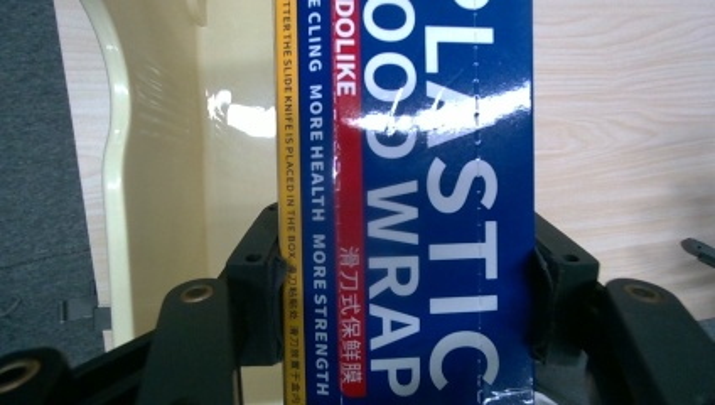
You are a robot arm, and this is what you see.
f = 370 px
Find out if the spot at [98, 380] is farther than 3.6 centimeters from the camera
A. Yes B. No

A. Yes

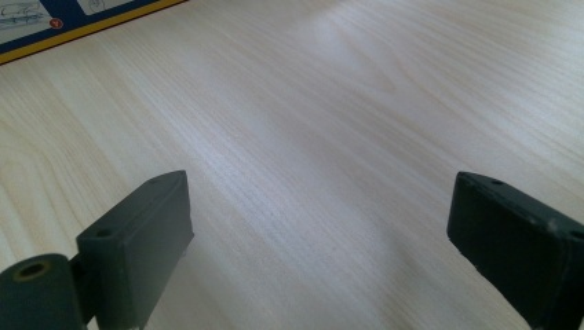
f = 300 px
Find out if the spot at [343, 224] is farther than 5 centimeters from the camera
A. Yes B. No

A. Yes

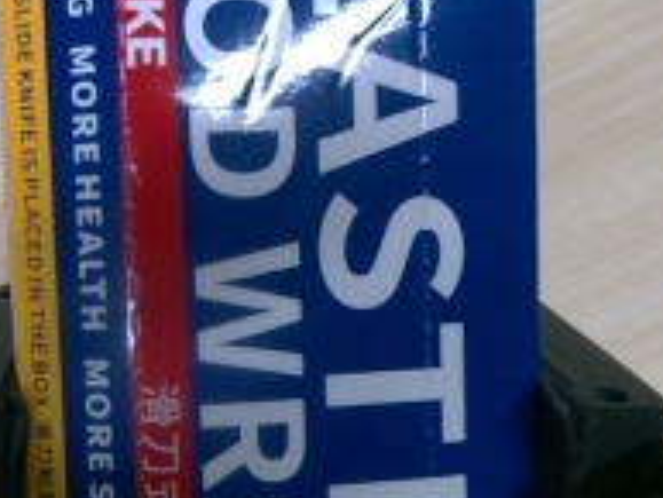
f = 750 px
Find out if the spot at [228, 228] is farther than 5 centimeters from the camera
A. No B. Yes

B. Yes

